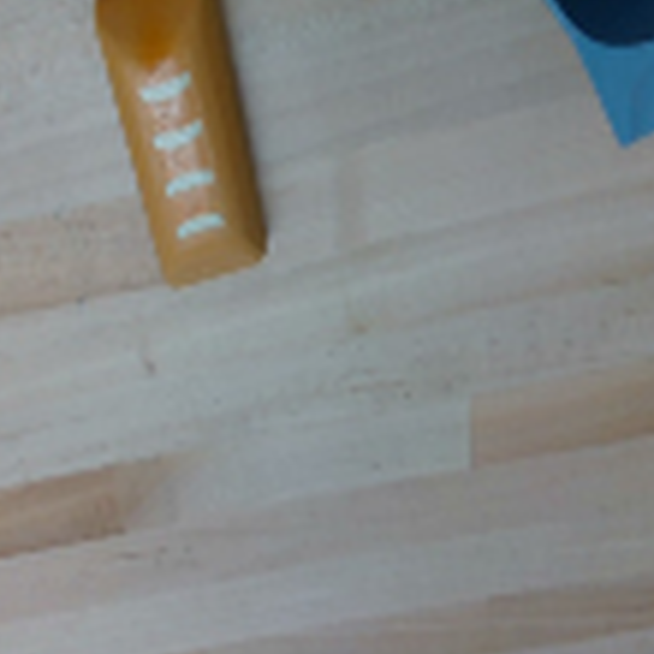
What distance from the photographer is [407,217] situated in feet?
1.124

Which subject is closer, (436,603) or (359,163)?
(359,163)

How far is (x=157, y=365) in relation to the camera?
369mm

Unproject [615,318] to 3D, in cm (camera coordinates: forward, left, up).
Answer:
(36.5, -14.2, 0.3)

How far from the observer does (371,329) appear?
36.4cm

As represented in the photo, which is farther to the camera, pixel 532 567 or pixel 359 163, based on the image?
pixel 532 567

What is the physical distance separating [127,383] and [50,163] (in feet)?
0.296

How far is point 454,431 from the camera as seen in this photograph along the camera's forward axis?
0.388 metres

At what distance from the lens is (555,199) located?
0.341m

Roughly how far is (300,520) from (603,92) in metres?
0.235

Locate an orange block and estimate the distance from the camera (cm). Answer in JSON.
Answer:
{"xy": [181, 115], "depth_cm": 29.6}

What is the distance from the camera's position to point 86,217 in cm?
33.9

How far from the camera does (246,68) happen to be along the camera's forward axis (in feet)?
1.035

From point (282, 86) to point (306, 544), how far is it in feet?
0.640

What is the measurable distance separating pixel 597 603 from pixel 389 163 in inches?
9.59

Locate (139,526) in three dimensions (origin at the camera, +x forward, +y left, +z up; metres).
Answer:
(0.406, 0.104, -0.083)

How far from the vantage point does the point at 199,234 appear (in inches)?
12.28

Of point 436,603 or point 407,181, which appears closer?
point 407,181
